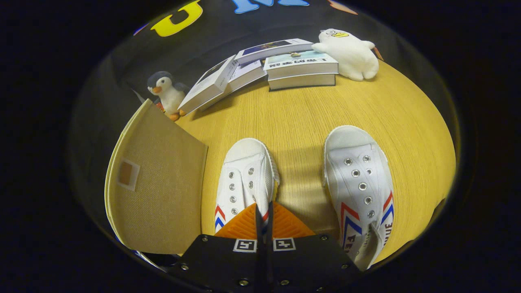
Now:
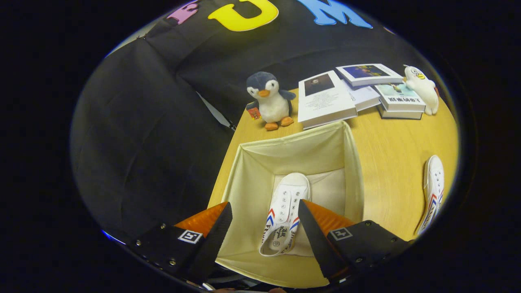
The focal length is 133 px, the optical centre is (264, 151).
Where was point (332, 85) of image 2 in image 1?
[218, 68]
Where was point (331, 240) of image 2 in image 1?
on the gripper
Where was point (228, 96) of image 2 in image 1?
hidden
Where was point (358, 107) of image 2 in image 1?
[233, 84]
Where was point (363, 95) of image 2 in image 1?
[245, 71]
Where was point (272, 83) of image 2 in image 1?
[162, 80]
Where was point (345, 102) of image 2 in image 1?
[210, 82]
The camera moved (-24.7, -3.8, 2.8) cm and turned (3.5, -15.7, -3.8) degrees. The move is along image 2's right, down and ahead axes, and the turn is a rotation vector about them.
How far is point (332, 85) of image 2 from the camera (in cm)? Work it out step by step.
In image 1: (218, 68)
Lens distortion: too large to triangulate
Depth: about 33.8 cm
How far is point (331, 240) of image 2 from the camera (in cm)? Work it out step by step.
In image 1: it moves with the camera, so can't triangulate
Depth: about 6.1 cm
